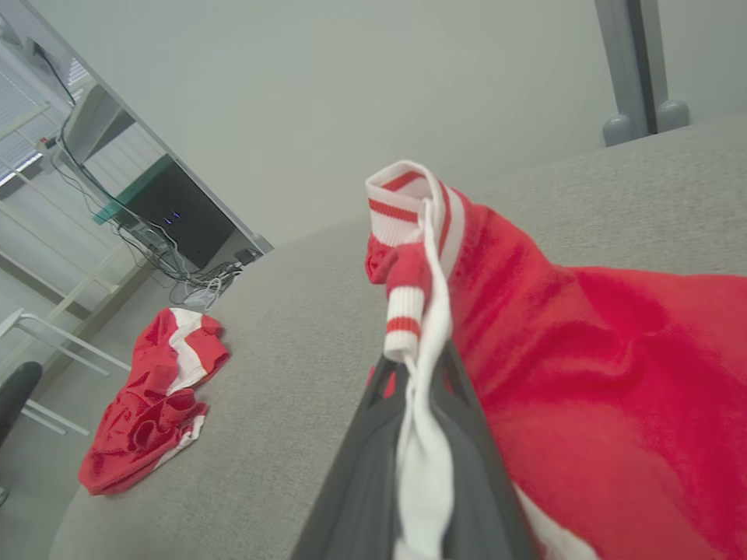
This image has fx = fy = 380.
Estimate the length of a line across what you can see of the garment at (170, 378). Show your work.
Actual size ≈ 21.8 cm
Edges: (121, 492), (200, 313)
Apparent size = √((200 − 121)² + (492 − 313)²) = 196 px
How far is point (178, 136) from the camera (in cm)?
90.8
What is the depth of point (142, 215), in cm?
166.7
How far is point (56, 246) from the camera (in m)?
2.170
